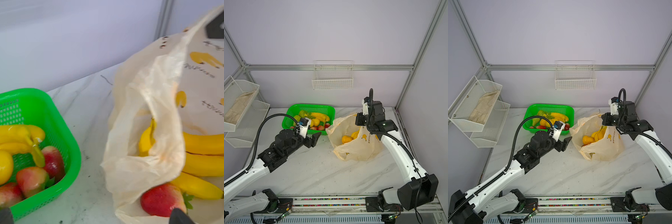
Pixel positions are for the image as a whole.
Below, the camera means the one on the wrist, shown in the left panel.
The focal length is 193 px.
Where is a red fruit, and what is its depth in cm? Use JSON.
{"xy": [160, 199], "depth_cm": 33.7}
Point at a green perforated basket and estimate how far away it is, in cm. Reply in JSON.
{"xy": [1, 99], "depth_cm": 43.5}
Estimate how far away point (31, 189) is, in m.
0.331
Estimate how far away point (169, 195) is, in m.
0.336
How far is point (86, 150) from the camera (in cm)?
46.1
